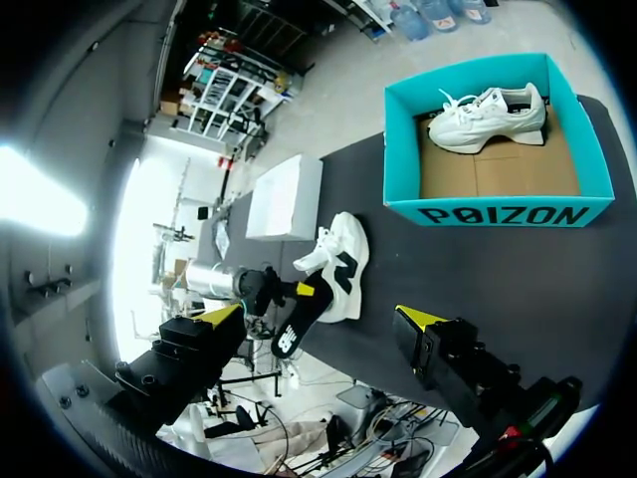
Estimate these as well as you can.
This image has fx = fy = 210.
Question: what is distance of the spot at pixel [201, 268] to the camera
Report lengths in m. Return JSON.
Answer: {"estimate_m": 0.53}

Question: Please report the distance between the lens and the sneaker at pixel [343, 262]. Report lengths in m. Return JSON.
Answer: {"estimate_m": 0.50}

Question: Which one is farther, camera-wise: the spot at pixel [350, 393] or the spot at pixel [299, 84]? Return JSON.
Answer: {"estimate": "spot at pixel [299, 84]"}

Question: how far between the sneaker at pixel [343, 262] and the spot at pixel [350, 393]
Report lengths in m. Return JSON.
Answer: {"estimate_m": 1.08}

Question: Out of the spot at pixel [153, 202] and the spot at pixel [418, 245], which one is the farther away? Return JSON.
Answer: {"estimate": "spot at pixel [153, 202]"}

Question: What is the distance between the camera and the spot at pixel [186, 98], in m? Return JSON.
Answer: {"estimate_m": 2.74}

